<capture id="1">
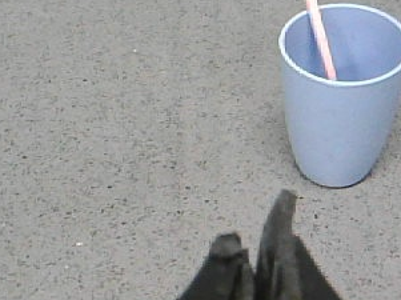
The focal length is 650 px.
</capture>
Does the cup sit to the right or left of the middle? right
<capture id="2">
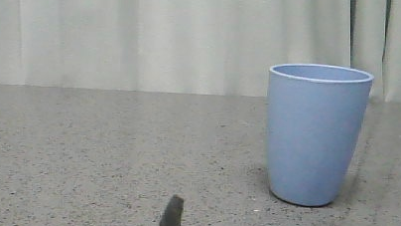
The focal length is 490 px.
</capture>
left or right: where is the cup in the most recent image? right
